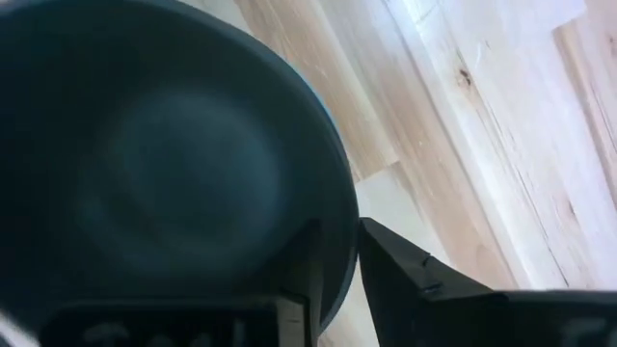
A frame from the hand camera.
Between point column 393, row 302 and point column 552, row 319, the greater distance from the camera belongs to point column 393, row 302.
From the camera's viewpoint, the farther of point column 495, row 95 and point column 142, row 108 is point column 495, row 95.
Looking through the camera, point column 35, row 232 is about 13 centimeters away.
Relative to the camera, point column 299, row 186 sits at a depth of 13 centimeters.
In this image, the depth of point column 90, row 68 is roughly 12 centimeters.
Between point column 142, row 108 and point column 495, row 95, the distance is 20 centimeters.
